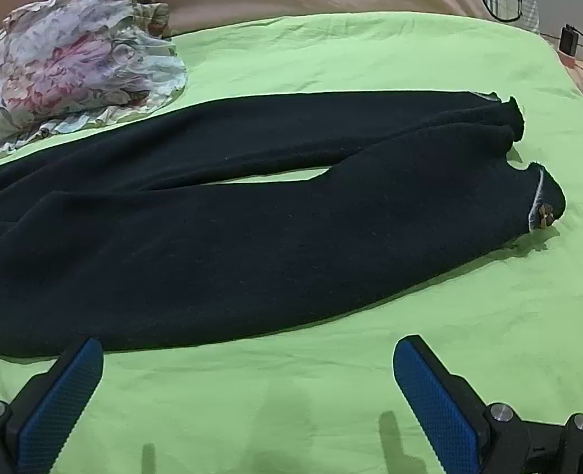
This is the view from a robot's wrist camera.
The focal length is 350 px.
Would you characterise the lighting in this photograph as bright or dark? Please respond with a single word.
Bright
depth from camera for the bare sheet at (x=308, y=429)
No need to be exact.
From the lens, the bare sheet at (x=308, y=429) is about 14 cm away.
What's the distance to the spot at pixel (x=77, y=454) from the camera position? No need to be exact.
In camera coordinates, the spot at pixel (x=77, y=454) has a depth of 13 cm.
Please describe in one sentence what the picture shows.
A dark garment lies spread across a light green sheet, with a floral-patterned fabric item in the upper left and two gripper fingers with blue pads at the lower edge.
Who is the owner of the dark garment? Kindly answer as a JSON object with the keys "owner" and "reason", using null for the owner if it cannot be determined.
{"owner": null, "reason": "The owner of the garment cannot be determined from the photograph."}
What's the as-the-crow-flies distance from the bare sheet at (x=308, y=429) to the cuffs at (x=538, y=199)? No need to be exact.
The segment joining the bare sheet at (x=308, y=429) and the cuffs at (x=538, y=199) has a length of 21 cm.
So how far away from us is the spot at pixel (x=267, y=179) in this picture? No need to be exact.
From where the picture was taken, the spot at pixel (x=267, y=179) is about 27 cm away.
